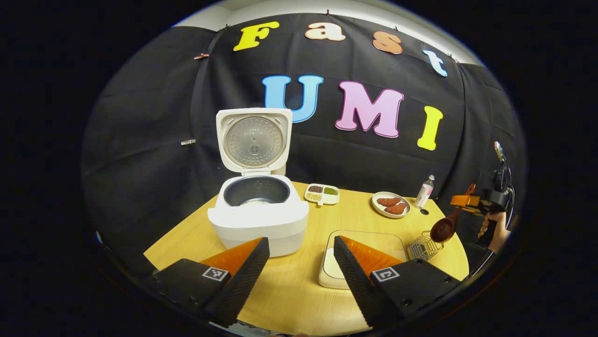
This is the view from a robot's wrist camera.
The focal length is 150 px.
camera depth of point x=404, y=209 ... 55.8 centimetres.
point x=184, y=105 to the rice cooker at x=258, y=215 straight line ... 94.4 centimetres.
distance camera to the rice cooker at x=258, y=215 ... 27.9 centimetres.
